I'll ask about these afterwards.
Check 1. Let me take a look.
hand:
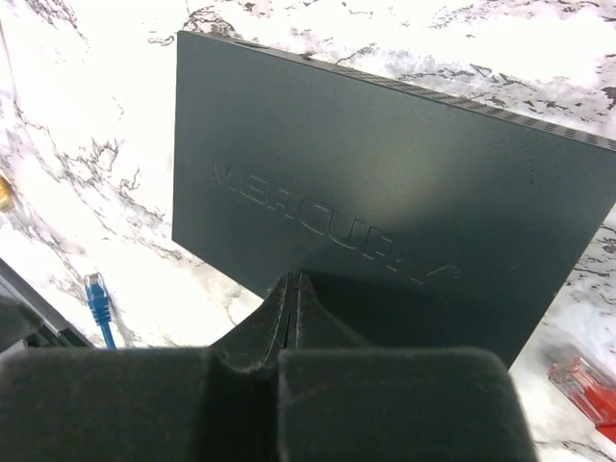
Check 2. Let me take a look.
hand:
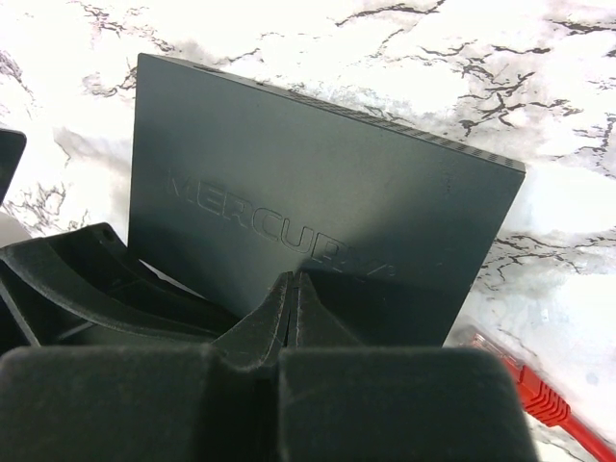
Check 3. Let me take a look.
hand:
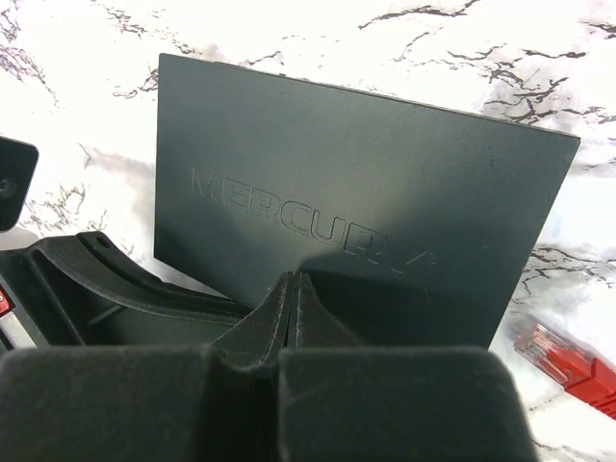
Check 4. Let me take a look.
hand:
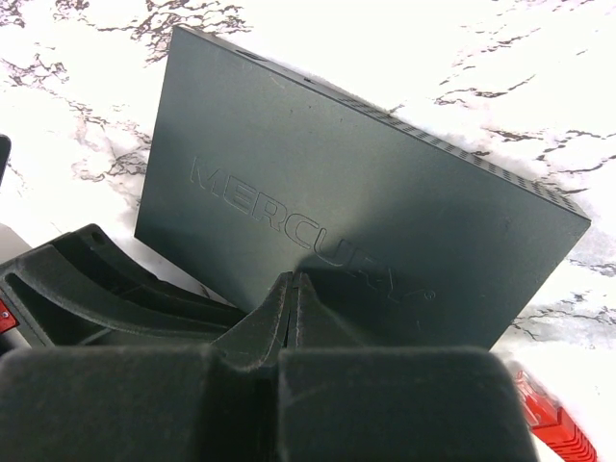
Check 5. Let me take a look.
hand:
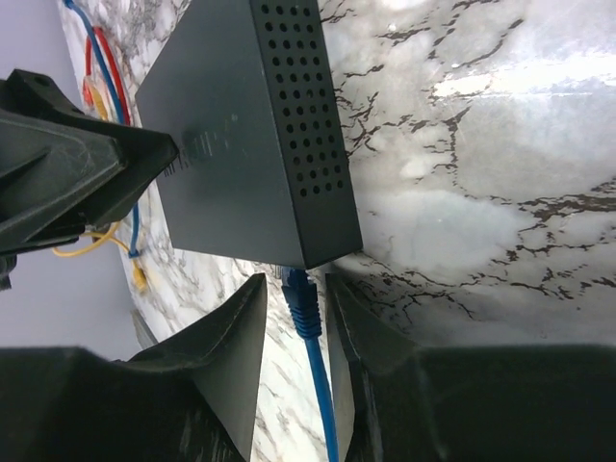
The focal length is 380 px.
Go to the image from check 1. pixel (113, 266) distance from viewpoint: 11.8 inches
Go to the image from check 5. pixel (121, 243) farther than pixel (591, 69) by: 18.9 inches
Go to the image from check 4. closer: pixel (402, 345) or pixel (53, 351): pixel (53, 351)
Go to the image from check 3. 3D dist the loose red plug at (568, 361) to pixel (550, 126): 3.1 inches
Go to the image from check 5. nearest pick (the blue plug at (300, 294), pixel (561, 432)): pixel (561, 432)
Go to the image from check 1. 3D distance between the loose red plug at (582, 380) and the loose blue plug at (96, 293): 13.3 inches
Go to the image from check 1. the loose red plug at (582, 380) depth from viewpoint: 5.0 inches
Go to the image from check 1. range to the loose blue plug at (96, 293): 12.6 inches
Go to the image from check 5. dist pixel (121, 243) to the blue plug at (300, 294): 19.2 inches
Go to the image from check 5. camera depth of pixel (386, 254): 4.9 inches
